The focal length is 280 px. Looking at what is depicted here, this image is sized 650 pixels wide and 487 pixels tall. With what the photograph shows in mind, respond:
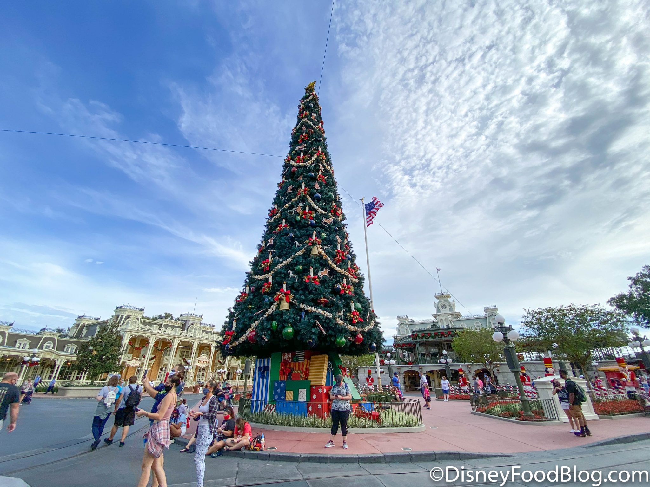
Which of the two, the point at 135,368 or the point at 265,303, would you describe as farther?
the point at 135,368

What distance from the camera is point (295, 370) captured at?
10531 mm

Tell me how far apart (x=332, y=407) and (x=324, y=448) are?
853 millimetres

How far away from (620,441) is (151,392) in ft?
36.7

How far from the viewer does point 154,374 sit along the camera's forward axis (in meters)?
46.7

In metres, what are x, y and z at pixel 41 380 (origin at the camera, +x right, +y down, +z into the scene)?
(-38.58, 18.68, 37.94)

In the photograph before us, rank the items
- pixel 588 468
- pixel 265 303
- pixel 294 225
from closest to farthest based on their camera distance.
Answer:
pixel 588 468
pixel 265 303
pixel 294 225

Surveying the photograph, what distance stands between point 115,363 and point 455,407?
3215 cm

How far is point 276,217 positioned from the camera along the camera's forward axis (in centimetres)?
1220

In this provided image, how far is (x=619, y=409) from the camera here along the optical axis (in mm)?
11266

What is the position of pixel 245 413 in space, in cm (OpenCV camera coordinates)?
(-296, 635, 1038)

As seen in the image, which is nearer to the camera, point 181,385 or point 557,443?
point 181,385

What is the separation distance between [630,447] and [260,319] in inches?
403

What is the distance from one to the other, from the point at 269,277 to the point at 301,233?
218 cm

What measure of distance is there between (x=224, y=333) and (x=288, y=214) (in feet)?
17.5

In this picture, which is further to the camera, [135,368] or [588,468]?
[135,368]

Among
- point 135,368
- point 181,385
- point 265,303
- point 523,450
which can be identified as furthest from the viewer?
point 135,368

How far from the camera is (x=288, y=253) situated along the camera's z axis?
35.5 feet

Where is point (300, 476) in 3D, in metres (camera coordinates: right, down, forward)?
(-0.43, 4.08, 4.88)

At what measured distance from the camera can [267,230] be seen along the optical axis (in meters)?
12.4

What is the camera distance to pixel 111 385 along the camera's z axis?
7.31 m

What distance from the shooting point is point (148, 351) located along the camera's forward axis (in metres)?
43.8

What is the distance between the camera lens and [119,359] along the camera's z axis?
1203 inches
